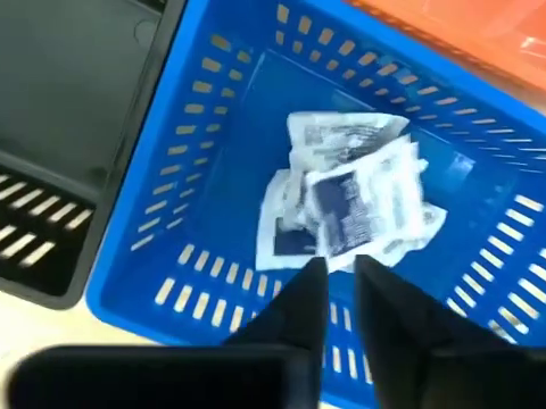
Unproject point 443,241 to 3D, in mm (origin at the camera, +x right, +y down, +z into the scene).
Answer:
(79, 17, 164)

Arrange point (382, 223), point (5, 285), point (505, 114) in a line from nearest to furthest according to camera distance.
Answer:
point (505, 114) → point (5, 285) → point (382, 223)

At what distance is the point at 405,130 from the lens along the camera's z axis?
5.94 inches

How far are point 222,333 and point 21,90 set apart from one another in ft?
0.406

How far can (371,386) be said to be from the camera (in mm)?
136

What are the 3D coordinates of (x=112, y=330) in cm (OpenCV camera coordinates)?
(-7.9, 6.2, 18.8)

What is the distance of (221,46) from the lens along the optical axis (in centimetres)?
10.9

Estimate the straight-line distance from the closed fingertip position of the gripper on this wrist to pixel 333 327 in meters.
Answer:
0.058

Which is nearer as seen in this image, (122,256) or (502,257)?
(122,256)

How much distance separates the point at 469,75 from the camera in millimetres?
93

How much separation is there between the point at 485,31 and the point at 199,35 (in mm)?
114

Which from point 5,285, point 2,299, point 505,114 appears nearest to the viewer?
point 505,114

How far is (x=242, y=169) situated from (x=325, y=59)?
0.183ft

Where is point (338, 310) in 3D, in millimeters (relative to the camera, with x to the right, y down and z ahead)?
(30, 48, 166)

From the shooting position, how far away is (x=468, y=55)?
0.307ft

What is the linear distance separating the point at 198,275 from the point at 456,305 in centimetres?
11.6

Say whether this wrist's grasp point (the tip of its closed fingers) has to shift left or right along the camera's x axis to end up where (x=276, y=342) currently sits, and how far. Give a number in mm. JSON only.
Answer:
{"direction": "left", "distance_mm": 19}

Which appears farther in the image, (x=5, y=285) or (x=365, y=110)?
(x=365, y=110)

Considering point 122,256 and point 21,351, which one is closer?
point 122,256

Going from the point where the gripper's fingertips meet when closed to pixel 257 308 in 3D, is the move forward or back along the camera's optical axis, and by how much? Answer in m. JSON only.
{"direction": "forward", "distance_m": 0.039}

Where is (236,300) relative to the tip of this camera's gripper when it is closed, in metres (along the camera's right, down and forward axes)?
(-0.034, 0.018, 0.037)

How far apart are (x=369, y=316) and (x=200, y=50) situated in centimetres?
8.0

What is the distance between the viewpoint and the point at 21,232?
135 millimetres

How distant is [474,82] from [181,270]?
11.8 centimetres

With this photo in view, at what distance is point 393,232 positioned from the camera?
0.488 feet

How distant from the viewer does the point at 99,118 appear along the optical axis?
6.10 inches

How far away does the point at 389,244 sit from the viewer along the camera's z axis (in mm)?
155
